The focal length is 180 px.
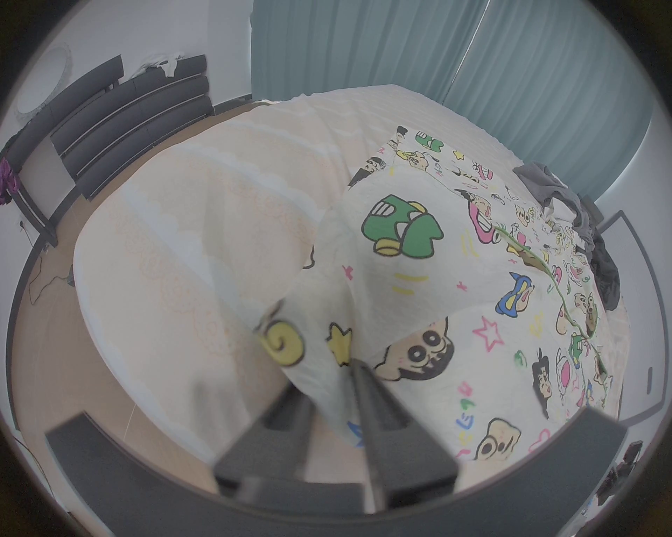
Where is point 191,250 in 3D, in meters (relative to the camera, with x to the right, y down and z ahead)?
(-0.080, -0.010, 0.085)

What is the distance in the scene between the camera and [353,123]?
8.62 inches

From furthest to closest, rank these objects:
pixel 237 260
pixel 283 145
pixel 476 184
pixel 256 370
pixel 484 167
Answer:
pixel 484 167
pixel 476 184
pixel 283 145
pixel 237 260
pixel 256 370

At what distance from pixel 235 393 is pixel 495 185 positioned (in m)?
0.400

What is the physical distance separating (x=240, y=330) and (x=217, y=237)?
2.21 inches

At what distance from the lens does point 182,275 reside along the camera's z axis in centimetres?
7.7

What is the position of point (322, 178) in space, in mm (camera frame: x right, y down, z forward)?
(-11, -73, 138)

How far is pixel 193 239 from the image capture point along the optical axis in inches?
3.48

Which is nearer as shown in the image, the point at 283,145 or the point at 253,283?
the point at 253,283

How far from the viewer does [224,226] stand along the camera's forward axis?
98 millimetres

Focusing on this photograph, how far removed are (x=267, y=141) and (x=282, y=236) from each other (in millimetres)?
132

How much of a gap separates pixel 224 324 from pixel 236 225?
0.060 meters

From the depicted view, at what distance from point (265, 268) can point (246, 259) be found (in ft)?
0.040

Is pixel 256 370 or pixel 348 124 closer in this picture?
pixel 256 370

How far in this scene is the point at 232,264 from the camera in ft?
0.289

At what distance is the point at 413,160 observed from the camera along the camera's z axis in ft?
0.573

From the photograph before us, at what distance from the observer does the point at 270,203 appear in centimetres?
11.5

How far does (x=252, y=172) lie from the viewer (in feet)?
0.423

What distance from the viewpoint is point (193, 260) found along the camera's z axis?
0.082m

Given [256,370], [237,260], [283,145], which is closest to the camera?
[256,370]

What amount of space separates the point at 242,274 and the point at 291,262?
0.089 ft

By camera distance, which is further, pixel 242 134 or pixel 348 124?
pixel 348 124

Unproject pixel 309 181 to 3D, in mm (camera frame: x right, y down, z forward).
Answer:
(-21, -68, 133)
